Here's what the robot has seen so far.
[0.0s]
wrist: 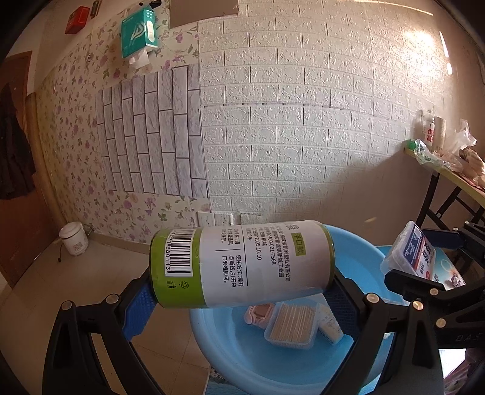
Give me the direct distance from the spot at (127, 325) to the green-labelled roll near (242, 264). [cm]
Around 6.1 cm.
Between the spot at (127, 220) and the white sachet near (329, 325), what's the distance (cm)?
Around 116.4 cm.
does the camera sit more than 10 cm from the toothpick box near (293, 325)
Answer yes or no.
Yes.
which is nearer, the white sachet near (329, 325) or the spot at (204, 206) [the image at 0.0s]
The white sachet near (329, 325).
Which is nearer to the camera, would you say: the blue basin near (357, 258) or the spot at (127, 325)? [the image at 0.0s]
The spot at (127, 325).
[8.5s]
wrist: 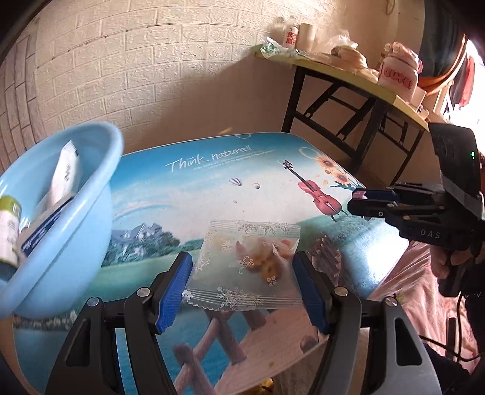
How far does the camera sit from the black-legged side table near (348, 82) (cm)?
Around 30.8 cm.
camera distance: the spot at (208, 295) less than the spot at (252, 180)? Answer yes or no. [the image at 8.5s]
Yes.
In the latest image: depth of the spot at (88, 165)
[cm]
Around 16.7 cm.
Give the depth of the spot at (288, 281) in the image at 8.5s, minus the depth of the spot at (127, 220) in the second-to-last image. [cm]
-88.9 cm.
